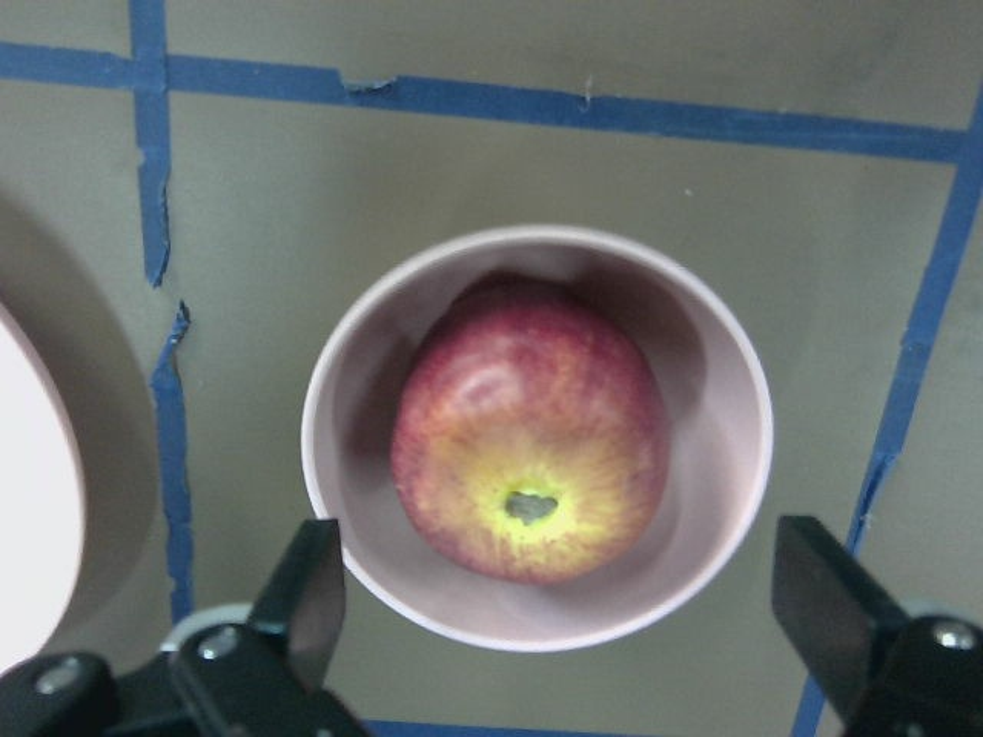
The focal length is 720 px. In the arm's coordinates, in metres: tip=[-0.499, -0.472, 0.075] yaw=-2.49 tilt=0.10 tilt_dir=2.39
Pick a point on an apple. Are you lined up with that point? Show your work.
Apple: at (530, 446)
Where the gripper would land: (552, 511)
Gap right in the picture ≈ -0.006 m
Gap up in the picture ≈ 0.017 m
Picture right, in the arm's axes = (cos(yaw), sin(yaw)) = (cos(-2.49), sin(-2.49)) = (-0.795, -0.606)
Picture up, in the arm's axes = (-sin(yaw), cos(yaw)) = (0.606, -0.795)
Move = gap right * picture right + gap up * picture up = -0.006 * (-0.795, -0.606) + 0.017 * (0.606, -0.795) = (0.015, -0.010) m
New position = tip + move = (-0.499, -0.472) + (0.015, -0.010) = (-0.484, -0.482) m
Length of the move = sqrt(0.015^2 + (-0.010)^2) = 0.018 m
Lined up (within 0.02 m)? 0.018 < 0.02, so yes
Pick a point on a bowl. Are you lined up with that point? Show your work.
Bowl: at (698, 349)
Where the gripper would land: (552, 511)
Gap right in the picture ≈ 0.045 m
Gap up in the picture ≈ 0.026 m
Picture right, in the arm's axes = (cos(yaw), sin(yaw)) = (cos(-2.49), sin(-2.49)) = (-0.795, -0.606)
Picture up, in the arm's axes = (-sin(yaw), cos(yaw)) = (0.606, -0.795)
Move = gap right * picture right + gap up * picture up = 0.045 * (-0.795, -0.606) + 0.026 * (0.606, -0.795) = (-0.020, -0.048) m
New position = tip + move = (-0.499, -0.472) + (-0.020, -0.048) = (-0.519, -0.520) m
Length of the move = sqrt((-0.020)^2 + (-0.048)^2) = 0.052 m
Lined up (within 0.02 m)? 0.052 >= 0.02, so no
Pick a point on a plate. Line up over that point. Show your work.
Plate: at (42, 495)
Where the gripper would land: (552, 511)
Gap right in the picture ≈ -0.166 m
Gap up in the picture ≈ -0.023 m (measured in the arm's xy plane; from this camera angle, the point appears above the landing spot)
Picture right, in the arm's axes = (cos(yaw), sin(yaw)) = (cos(-2.49), sin(-2.49)) = (-0.795, -0.606)
Picture up, in the arm's axes = (-sin(yaw), cos(yaw)) = (0.606, -0.795)
Move = gap right * picture right + gap up * picture up = -0.166 * (-0.795, -0.606) + (-0.023) * (0.606, -0.795) = (0.118, 0.119) m
New position = tip + move = (-0.499, -0.472) + (0.118, 0.119) = (-0.381, -0.353) m
Length of the move = sqrt(0.118^2 + 0.119^2) = 0.168 m
Lined up already (within 0.02 m)? 0.168 >= 0.02, so no
